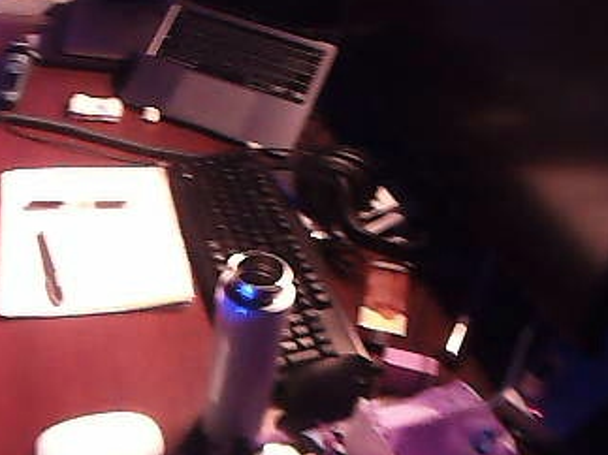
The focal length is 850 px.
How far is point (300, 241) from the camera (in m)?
1.104
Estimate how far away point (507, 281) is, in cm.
109.3
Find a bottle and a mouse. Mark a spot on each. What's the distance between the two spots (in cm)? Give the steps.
Bottle: at (256, 294), depth ≈ 75.8 cm
Mouse: at (106, 444), depth ≈ 80.5 cm
Difference across the image ≈ 20.7 cm
Depth difference = 80.5 - 75.8 = 4.7 cm
Distance = √(difference across the image² + depth difference²) = √(20.7² + 4.7²) = 21.2 cm
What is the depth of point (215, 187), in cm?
120.6
